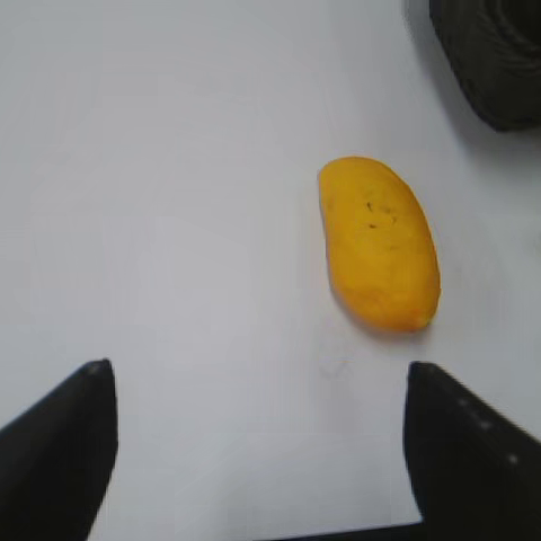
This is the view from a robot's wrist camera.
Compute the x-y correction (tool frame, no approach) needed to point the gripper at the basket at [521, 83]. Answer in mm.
right: 177 / up: 49
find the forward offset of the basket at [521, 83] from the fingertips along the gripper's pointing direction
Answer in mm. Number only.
290
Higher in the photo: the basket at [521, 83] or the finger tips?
the basket at [521, 83]
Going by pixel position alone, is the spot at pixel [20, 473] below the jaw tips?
yes
